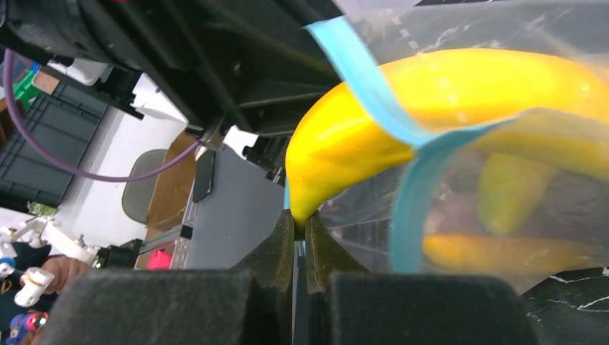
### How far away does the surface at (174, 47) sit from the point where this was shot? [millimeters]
around 110 mm

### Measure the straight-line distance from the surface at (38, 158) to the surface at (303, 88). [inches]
around 88.5 in

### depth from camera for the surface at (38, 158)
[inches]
around 69.8 in

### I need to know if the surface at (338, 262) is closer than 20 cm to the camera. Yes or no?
yes

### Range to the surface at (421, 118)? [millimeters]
around 89 mm

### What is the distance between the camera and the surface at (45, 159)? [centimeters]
around 179.7 cm

